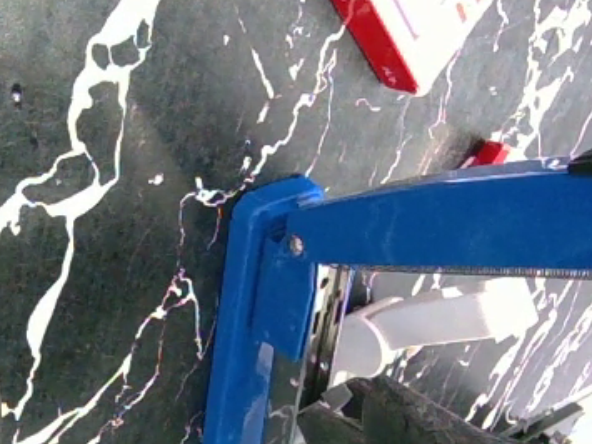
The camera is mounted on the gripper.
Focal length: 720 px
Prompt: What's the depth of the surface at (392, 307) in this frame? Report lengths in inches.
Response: 11 inches

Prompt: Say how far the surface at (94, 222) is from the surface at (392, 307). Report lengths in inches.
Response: 5 inches

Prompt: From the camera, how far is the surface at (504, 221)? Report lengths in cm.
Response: 16 centimeters

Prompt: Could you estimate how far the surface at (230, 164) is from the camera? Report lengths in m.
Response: 0.21 meters

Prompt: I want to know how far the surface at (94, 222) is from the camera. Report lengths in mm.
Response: 181 millimeters

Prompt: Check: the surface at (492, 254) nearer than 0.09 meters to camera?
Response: No

